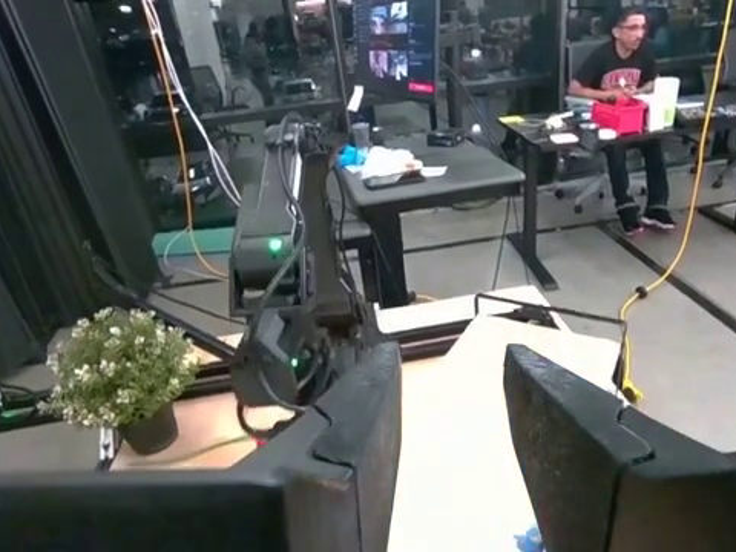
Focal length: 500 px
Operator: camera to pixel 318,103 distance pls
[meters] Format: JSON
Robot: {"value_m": 3.44}
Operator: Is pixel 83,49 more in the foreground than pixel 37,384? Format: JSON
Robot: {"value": false}
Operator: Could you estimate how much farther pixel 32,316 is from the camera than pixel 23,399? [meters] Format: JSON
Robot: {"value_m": 1.87}
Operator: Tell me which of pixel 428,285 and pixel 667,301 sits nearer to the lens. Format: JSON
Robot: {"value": "pixel 667,301"}
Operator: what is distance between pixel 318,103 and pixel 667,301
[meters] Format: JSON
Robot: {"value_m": 2.52}
